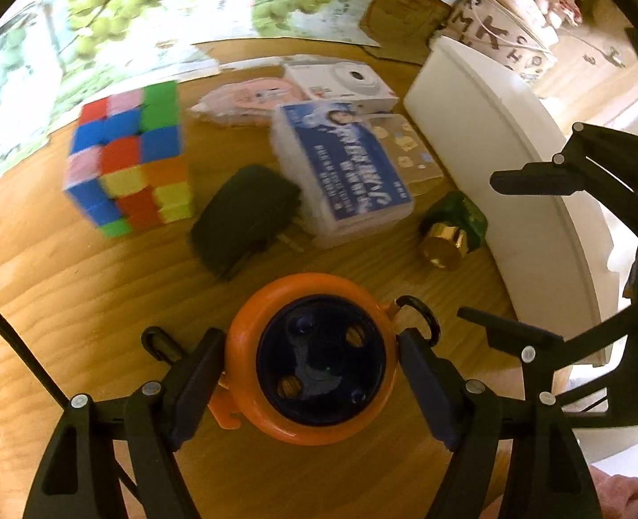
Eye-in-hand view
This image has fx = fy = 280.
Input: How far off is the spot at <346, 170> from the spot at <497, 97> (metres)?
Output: Approximately 0.133 metres.
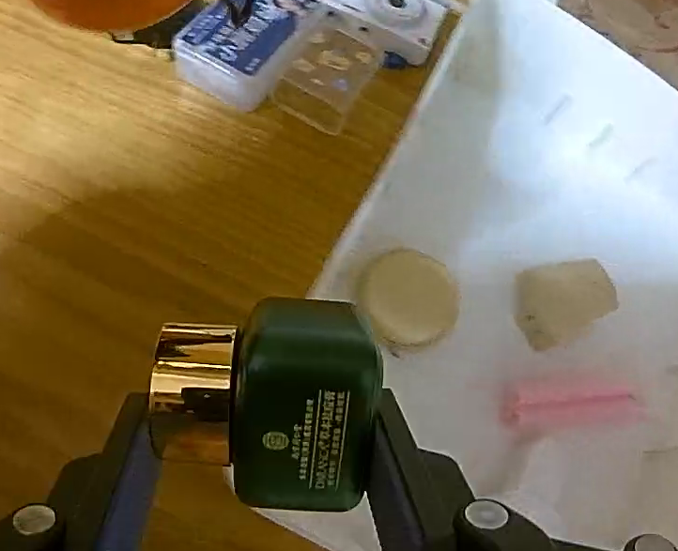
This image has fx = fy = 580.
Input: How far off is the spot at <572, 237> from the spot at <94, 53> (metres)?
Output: Approximately 0.330 metres.
